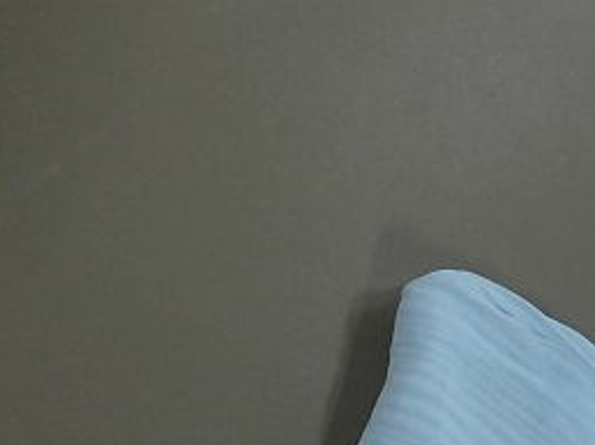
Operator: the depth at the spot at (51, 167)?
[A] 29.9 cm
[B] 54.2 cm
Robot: A
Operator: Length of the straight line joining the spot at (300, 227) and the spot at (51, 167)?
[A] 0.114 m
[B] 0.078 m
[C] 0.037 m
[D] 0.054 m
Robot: B
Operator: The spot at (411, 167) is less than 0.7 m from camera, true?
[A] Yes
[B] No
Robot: A
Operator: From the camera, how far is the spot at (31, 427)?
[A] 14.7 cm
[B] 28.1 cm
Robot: B
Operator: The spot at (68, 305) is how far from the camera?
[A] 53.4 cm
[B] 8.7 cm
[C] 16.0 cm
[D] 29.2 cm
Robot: D
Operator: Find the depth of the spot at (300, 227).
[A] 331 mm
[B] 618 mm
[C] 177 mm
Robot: A
